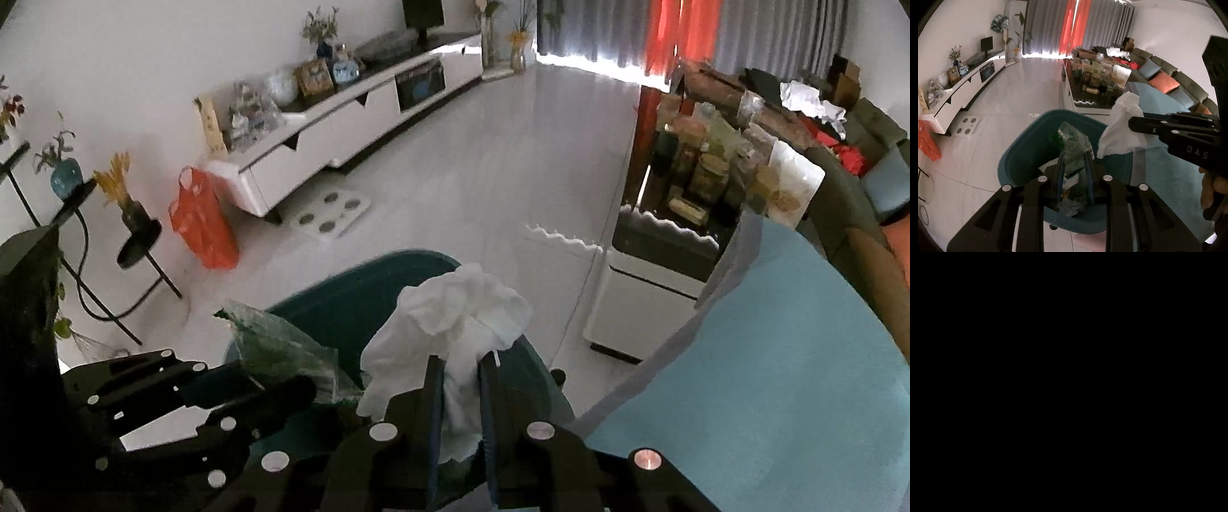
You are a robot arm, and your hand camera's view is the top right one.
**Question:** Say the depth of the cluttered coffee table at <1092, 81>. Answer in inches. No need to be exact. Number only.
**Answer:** 37

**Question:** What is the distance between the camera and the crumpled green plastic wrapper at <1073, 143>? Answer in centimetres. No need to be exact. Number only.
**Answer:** 12

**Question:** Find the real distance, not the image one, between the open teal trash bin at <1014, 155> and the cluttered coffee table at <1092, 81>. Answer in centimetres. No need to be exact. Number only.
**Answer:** 91

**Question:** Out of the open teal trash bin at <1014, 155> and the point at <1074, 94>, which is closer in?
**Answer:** open teal trash bin at <1014, 155>

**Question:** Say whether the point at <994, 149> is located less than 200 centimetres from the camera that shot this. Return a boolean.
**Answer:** True

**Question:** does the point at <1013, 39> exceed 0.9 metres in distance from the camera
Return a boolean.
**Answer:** True

